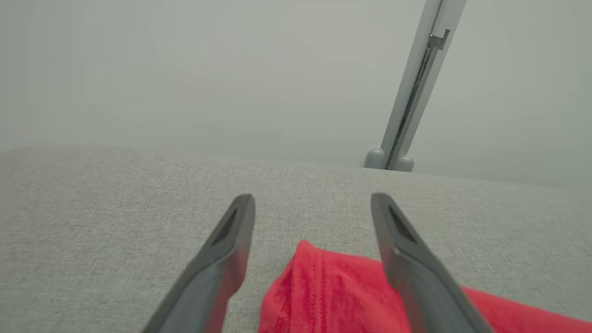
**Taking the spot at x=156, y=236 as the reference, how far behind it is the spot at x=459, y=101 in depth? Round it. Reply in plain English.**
Roughly 38 cm.

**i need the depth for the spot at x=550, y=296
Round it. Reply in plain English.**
Roughly 20 cm from the viewpoint.

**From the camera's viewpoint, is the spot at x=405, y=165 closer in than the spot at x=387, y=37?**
No

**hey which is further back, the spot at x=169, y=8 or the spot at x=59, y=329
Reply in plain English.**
The spot at x=169, y=8 lies farther out.

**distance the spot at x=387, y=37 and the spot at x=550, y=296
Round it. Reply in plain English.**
Roughly 50 cm.

